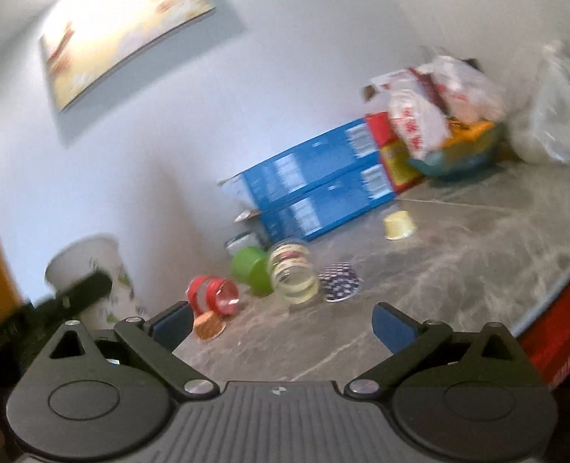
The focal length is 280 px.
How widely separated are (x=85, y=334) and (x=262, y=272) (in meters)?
0.367

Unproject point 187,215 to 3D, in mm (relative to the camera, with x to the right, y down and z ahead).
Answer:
(-304, -52, 845)

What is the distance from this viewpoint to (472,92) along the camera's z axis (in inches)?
15.20

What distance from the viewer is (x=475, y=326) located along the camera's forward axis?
0.155 m

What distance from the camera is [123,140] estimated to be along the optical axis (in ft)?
2.605

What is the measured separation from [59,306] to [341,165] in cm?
57.5

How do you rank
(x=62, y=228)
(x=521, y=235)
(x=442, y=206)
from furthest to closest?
(x=62, y=228) > (x=442, y=206) > (x=521, y=235)

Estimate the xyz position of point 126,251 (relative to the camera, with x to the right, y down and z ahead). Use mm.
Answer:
(-534, 66, 845)

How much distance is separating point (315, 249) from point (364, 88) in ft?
2.014

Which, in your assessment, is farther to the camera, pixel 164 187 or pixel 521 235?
pixel 164 187

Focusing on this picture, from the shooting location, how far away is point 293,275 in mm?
329

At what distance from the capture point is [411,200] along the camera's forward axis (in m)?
0.525

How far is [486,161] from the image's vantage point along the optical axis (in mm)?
416

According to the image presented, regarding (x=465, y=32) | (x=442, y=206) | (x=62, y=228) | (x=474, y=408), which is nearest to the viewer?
(x=474, y=408)

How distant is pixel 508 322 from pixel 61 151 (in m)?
1.224

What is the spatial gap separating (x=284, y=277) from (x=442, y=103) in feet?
2.559

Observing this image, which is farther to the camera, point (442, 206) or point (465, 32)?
point (465, 32)

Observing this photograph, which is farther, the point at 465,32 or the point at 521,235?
the point at 465,32

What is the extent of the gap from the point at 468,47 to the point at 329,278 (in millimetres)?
911

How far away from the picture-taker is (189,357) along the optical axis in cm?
33.2

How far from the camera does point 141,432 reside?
36mm

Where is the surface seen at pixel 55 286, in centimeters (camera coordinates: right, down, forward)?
(-15.4, 3.6, 14.0)

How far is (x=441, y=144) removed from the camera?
18.08 inches
